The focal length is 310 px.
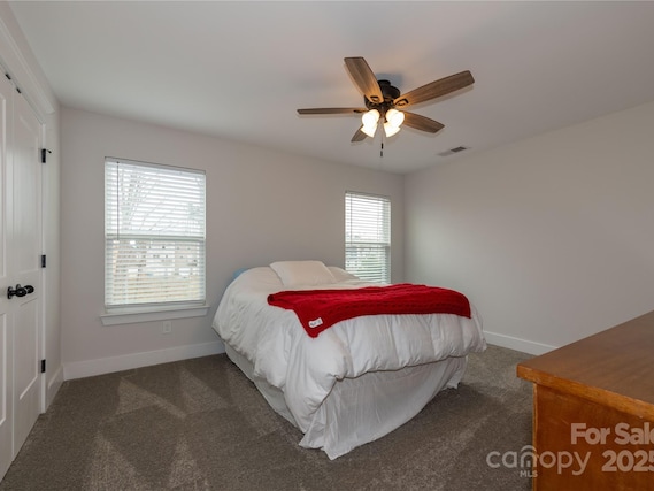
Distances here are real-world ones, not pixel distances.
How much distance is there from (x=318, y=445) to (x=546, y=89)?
3096 mm

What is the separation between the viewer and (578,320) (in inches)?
128

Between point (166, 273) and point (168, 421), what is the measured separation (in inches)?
62.2

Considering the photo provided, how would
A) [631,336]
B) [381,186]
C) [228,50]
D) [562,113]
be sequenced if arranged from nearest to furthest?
[631,336], [228,50], [562,113], [381,186]

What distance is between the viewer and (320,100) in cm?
269

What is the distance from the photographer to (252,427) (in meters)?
2.06

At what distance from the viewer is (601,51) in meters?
2.08

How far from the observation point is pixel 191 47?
202 centimetres

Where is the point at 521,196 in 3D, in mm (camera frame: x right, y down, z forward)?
(2275, -578, 3717)

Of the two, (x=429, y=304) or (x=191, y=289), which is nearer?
(x=429, y=304)

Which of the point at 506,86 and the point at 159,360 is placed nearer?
the point at 506,86

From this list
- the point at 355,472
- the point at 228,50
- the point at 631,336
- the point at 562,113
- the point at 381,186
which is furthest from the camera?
the point at 381,186

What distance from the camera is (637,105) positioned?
9.38ft

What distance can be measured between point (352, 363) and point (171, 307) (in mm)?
2306

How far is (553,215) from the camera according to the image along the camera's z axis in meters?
3.45

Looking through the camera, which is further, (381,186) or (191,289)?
(381,186)

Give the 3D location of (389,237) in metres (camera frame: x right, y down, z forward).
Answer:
(1.00, -0.13, 5.07)

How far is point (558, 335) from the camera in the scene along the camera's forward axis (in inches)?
134

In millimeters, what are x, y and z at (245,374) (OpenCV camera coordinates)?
(-751, 1183, 2868)

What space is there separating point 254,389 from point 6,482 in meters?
1.47

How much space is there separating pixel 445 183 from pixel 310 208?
201 cm

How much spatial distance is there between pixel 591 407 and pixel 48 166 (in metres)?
3.26

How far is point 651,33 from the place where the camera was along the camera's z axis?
1922 millimetres
